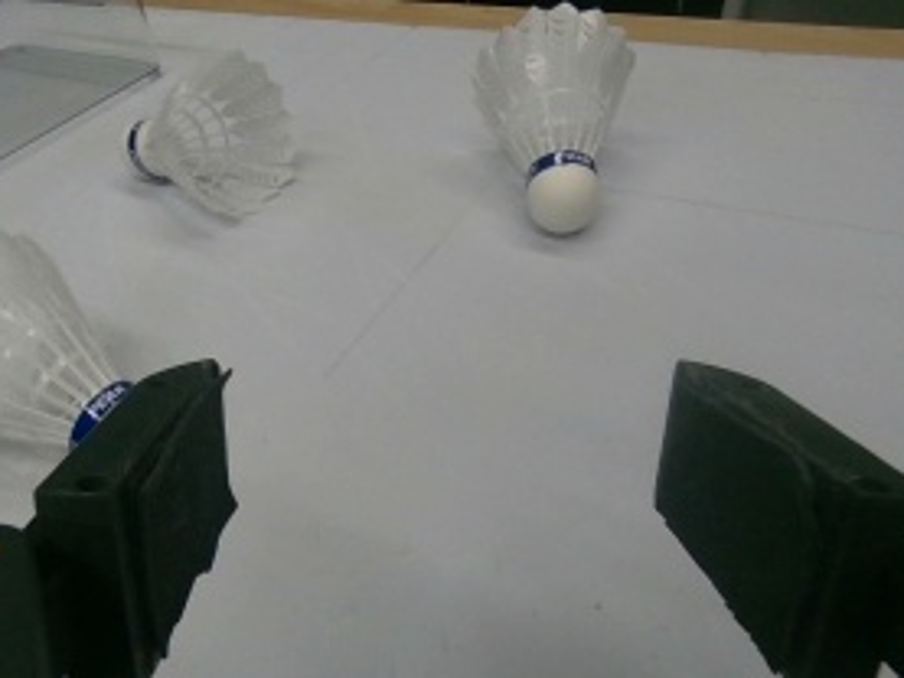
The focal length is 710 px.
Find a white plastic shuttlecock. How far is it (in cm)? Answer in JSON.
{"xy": [553, 66], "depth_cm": 25.7}
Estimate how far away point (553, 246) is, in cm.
26.0
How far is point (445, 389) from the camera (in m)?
0.213
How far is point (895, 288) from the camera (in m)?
0.226
